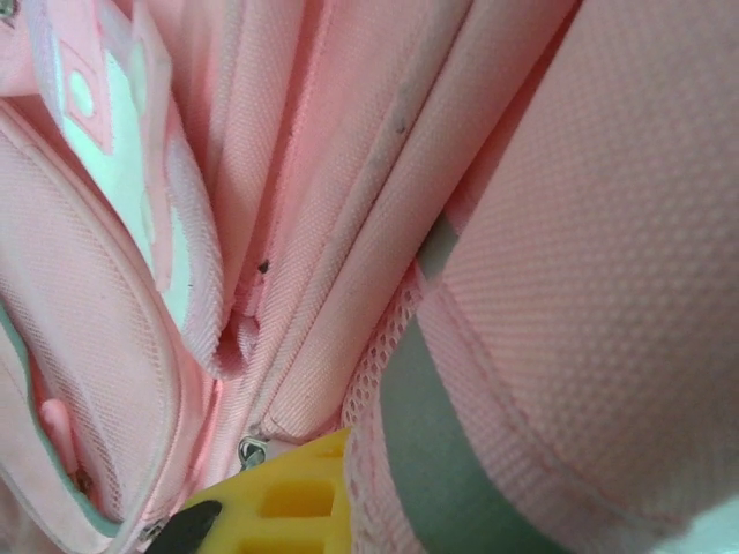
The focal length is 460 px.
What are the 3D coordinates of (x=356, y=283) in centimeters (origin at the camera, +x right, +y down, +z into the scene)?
(-0.3, 0.1, 9.5)

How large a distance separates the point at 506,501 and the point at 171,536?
0.041 metres

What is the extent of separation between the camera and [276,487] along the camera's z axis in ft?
0.229

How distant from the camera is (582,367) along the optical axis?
4.6 centimetres

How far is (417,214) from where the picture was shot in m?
0.088

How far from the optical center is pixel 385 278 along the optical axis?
0.094m

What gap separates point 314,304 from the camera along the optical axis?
9.9cm

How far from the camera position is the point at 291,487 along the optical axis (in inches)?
2.78

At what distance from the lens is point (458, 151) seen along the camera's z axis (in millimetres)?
82

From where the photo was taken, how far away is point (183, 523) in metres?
0.059

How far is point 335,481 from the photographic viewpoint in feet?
0.228

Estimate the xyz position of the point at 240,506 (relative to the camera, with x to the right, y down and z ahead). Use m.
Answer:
(-0.018, 0.031, 0.063)

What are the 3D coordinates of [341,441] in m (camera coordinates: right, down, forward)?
(-0.005, 0.029, 0.083)
